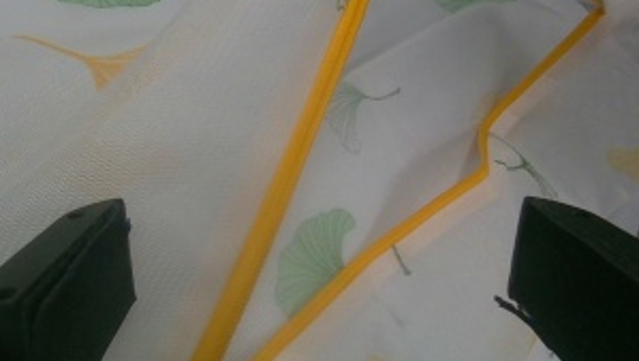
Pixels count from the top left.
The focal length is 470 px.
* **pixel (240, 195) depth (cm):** 17.7
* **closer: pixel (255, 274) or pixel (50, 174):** pixel (50, 174)
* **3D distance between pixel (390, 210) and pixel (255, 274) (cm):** 7.5
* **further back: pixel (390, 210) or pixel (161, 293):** pixel (390, 210)
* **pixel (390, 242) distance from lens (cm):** 20.8
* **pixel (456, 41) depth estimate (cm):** 29.4
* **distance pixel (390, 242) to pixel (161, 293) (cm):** 10.2
